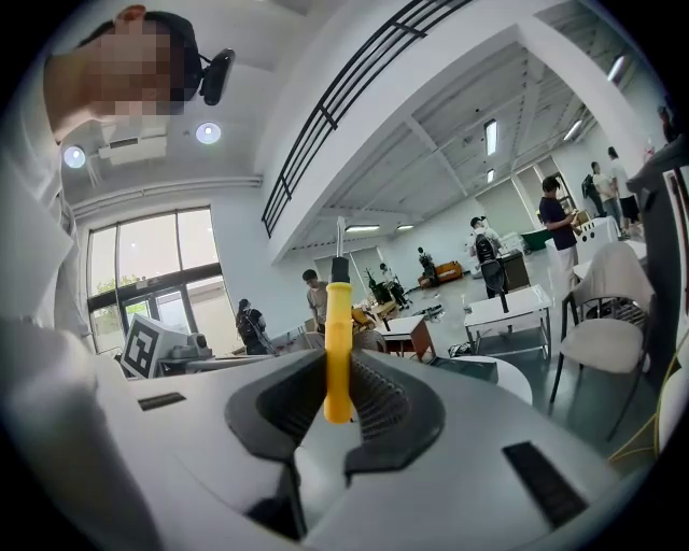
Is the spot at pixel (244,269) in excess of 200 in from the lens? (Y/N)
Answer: N
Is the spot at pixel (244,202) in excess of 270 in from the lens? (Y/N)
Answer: N
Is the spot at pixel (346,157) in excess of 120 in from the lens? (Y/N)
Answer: N
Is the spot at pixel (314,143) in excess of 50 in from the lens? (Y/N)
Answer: Y
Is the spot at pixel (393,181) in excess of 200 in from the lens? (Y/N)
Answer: N
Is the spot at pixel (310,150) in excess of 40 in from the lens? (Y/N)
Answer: Y
